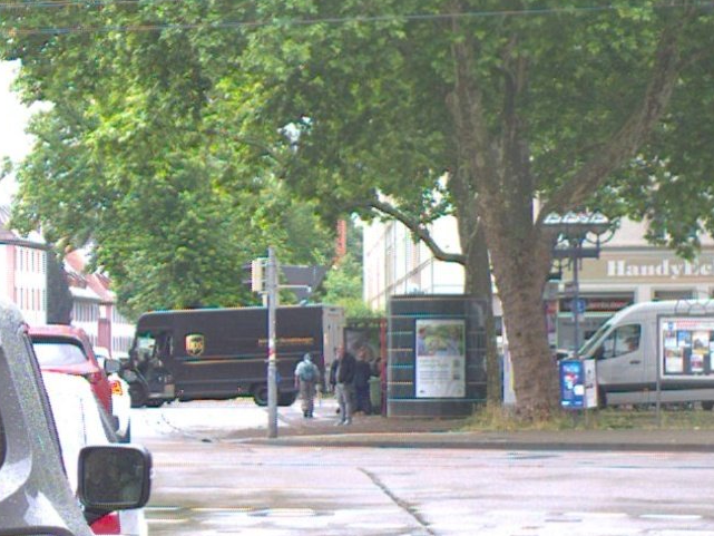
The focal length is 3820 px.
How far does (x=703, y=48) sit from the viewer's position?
231 feet

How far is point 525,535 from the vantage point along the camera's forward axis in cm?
3037

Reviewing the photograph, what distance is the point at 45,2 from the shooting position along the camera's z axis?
67.2 metres

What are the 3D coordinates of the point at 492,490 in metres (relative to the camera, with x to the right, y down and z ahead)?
(1.32, 2.15, 37.14)

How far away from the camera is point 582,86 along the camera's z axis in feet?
252

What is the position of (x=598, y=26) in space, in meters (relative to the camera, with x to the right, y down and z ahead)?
(4.11, -4.09, 65.58)

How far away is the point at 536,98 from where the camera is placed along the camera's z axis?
79.0 m

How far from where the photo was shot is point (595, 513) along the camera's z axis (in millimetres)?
33331

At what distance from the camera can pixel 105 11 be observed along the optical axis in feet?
231

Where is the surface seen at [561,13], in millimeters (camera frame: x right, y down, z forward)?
(4087, -5037, 76930)

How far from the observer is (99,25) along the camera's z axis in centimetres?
7103

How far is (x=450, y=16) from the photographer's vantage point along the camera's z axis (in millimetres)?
75085
